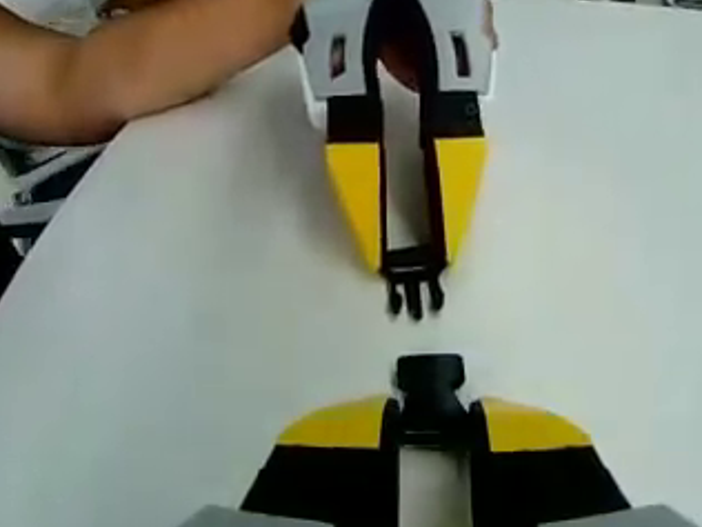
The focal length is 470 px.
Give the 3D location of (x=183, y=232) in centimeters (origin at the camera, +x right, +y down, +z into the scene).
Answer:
(-8.1, -1.3, 21.5)

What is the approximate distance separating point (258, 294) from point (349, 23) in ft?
0.381

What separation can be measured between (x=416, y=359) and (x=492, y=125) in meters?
0.176

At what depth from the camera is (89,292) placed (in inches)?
7.50

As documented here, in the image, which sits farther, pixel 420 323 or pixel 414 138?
pixel 414 138

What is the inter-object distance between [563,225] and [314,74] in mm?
124

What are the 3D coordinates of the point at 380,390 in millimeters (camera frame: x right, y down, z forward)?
(8, 39, 141)

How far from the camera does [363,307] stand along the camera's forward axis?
168mm

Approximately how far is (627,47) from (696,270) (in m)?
0.331

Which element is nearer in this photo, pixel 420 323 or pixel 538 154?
pixel 420 323

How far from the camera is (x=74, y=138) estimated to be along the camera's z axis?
1.061ft

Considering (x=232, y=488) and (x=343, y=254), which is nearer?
(x=232, y=488)

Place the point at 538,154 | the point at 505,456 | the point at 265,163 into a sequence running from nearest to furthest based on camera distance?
1. the point at 505,456
2. the point at 538,154
3. the point at 265,163

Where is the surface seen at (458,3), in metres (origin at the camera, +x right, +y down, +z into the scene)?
(0.043, -0.111, 0.174)

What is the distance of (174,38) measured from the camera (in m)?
0.288

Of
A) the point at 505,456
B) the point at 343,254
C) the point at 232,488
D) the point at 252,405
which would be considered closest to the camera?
the point at 505,456

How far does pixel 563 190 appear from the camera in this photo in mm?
203

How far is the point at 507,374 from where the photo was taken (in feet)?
0.451

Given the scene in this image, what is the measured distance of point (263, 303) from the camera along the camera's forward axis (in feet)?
0.576

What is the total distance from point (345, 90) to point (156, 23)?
205 mm

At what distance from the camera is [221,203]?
9.03 inches

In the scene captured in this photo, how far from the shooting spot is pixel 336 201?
219 millimetres

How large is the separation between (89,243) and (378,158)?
0.519ft
